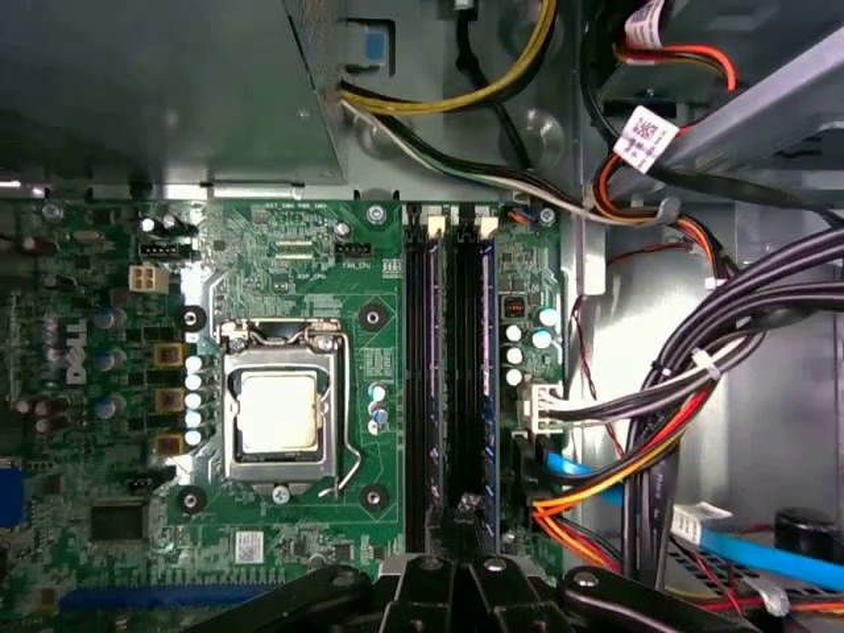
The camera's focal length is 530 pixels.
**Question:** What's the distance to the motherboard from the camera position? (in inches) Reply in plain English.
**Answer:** 8.3 inches from the camera.

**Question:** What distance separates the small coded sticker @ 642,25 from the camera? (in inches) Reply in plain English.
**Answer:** Approximately 6.6 inches.

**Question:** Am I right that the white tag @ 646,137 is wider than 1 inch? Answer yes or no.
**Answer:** No.

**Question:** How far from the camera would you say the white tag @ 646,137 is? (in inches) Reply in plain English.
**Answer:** About 5.9 inches from the camera.

